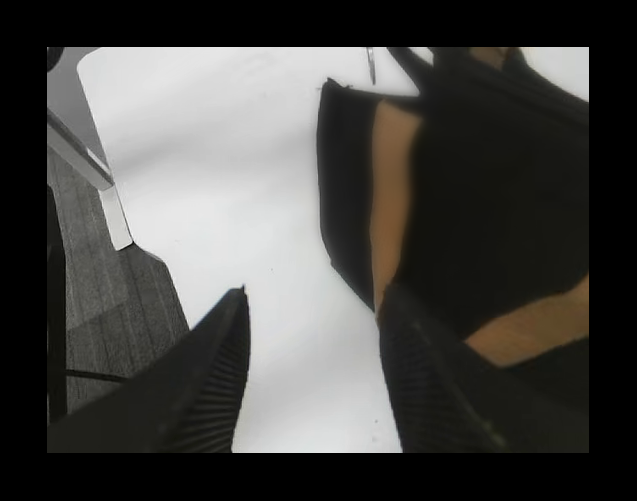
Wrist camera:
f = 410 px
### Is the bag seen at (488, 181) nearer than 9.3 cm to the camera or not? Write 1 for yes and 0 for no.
0

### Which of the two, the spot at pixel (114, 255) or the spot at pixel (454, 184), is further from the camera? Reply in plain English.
The spot at pixel (114, 255) is the farther one.

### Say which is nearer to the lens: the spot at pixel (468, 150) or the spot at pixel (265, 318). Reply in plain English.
The spot at pixel (468, 150), by the look of it.

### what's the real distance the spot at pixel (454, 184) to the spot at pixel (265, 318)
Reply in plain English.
Somewhere around 22 cm.

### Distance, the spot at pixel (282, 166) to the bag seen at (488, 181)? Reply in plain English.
Best guess: 28 cm.

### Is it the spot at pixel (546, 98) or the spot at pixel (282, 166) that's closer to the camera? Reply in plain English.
The spot at pixel (546, 98) is closer to the camera.

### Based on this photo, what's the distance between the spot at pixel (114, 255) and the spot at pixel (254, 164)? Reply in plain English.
Straight line: 108 cm.

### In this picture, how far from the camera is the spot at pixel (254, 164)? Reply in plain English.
Depth: 47 cm.

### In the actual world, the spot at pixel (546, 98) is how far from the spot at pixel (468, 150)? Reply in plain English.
I'd say 4 cm.

